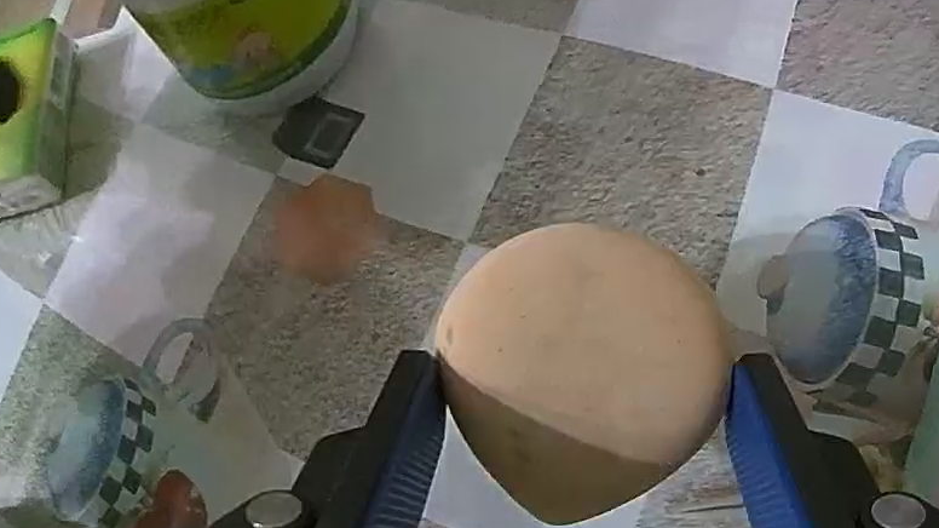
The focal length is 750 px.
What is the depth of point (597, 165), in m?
0.188
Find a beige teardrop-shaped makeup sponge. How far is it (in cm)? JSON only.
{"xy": [579, 344], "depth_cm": 11.2}
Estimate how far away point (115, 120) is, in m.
0.211
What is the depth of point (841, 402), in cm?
15.4
